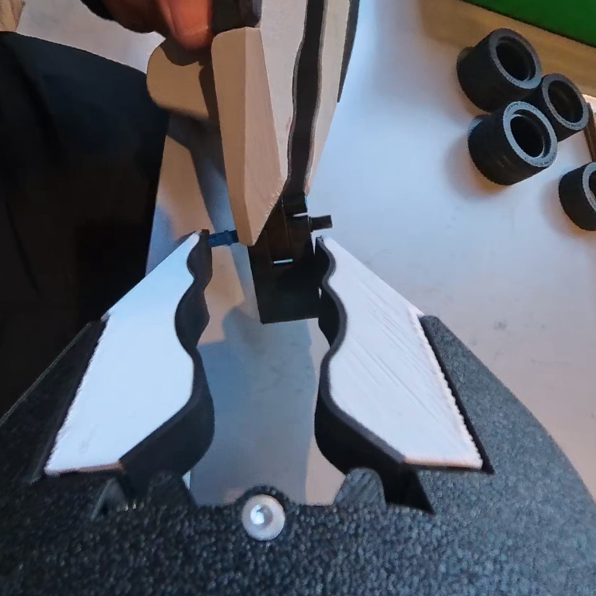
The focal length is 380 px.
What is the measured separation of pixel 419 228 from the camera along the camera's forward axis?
204mm

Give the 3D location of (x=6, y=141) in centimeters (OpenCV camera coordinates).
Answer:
(-17.8, -9.6, 20.9)

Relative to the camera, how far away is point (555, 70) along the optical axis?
0.282 metres

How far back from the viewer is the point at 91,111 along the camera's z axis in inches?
9.45

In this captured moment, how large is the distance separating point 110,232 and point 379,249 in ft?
0.561

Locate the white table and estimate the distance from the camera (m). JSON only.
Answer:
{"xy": [424, 266], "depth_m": 0.201}

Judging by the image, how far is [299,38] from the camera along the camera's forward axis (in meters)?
0.115

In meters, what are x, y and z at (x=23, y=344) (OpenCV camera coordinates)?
(-0.151, 0.025, 0.195)

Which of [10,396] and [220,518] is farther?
[10,396]

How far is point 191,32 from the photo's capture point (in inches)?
4.27

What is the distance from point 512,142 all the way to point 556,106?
0.099m

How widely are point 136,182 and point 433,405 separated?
0.243 metres

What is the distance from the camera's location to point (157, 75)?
0.411 feet

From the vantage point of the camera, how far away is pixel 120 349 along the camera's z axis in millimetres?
82

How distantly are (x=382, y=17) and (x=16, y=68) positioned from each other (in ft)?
0.779

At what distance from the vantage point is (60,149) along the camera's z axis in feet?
0.735
